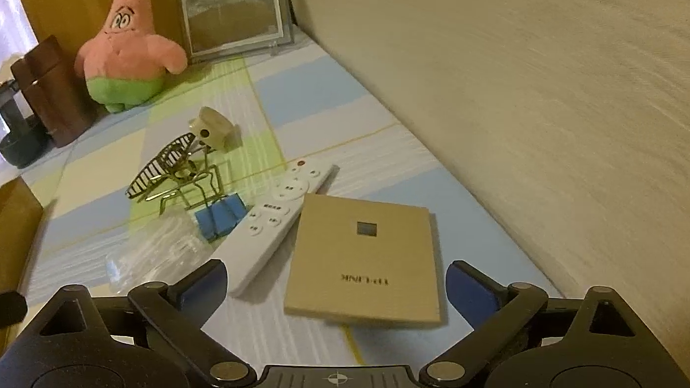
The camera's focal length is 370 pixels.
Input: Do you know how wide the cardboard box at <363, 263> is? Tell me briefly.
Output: 0.087m or so.
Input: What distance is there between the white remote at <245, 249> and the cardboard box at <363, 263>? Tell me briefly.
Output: Close to 0.085m.
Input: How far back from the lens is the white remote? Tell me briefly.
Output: The camera is 0.247m from the white remote.
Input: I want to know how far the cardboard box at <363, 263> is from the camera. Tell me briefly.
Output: Looks like 0.215m.
